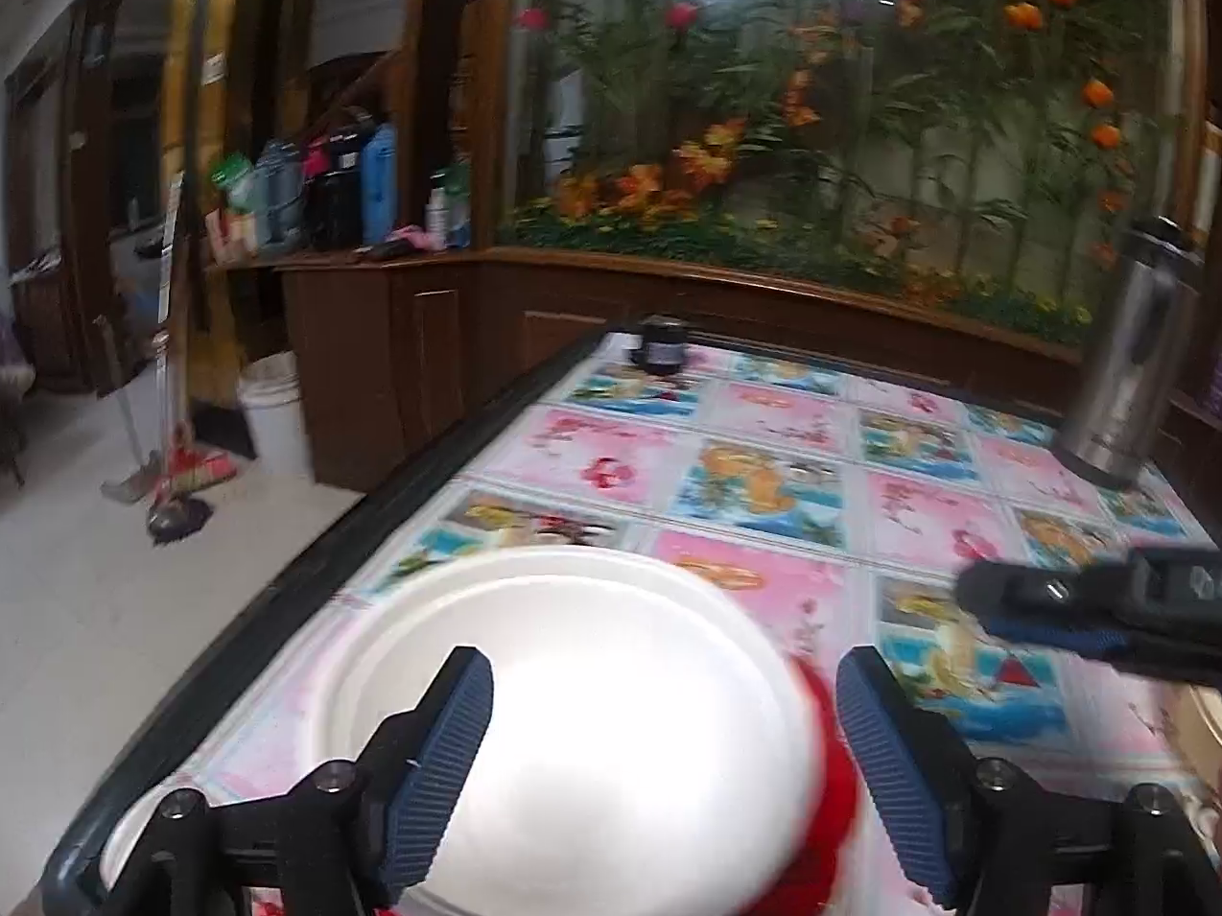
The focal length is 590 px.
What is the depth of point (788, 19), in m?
1.00
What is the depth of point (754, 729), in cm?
16.6
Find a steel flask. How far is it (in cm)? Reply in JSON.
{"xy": [1139, 361], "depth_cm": 45.2}
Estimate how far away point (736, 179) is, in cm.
124.7
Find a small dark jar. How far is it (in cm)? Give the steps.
Pixel: (664, 341)
Edge pixels: (653, 375), (672, 317)
Size in the image = √((672 - 653)² + (375 - 317)²) = 61 px
Actual size ≈ 6.7 cm
Depth = focal length × actual size / size in the image = 590 × 6.7 / 61 = 64.8 cm
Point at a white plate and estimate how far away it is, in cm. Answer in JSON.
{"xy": [573, 716], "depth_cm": 19.1}
